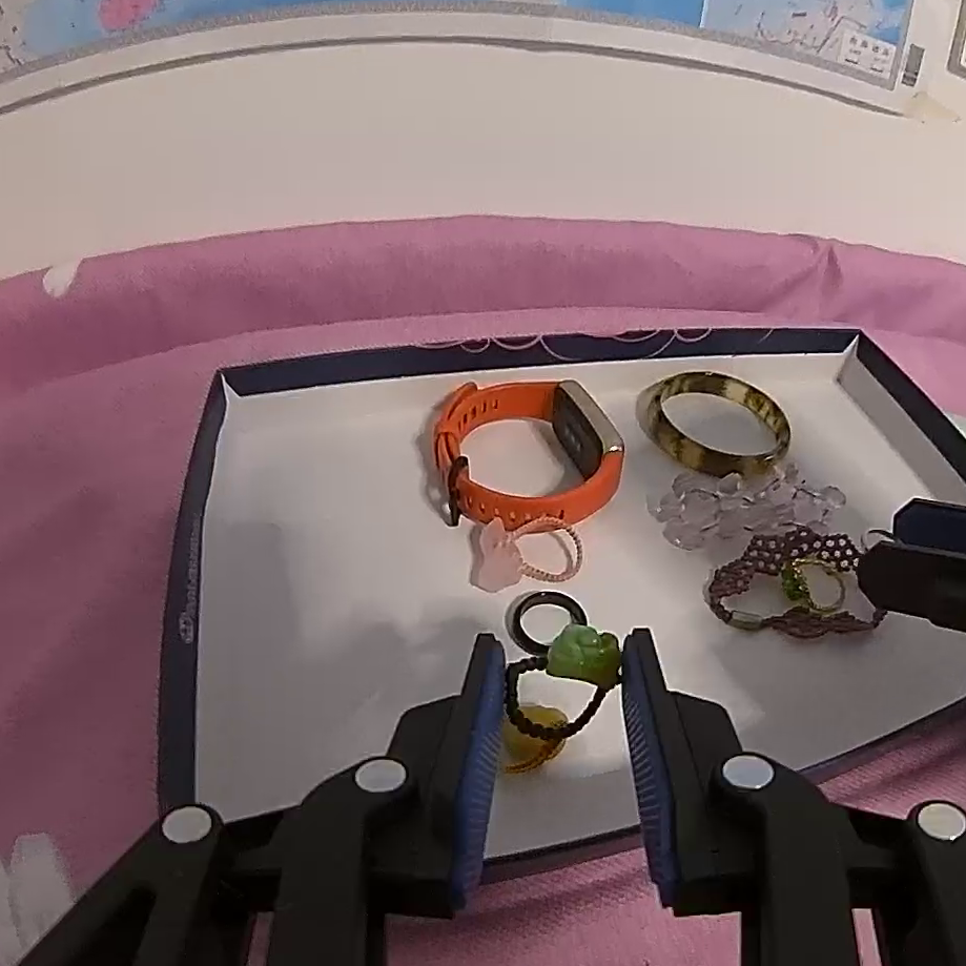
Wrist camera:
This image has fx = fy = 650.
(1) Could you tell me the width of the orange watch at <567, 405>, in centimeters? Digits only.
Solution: 6.3
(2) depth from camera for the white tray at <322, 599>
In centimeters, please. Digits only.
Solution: 18.5
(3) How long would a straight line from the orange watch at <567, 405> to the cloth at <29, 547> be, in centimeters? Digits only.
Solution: 21.1
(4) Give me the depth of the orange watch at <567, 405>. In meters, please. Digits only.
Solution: 0.235
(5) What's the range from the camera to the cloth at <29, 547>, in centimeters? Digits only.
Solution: 17.7
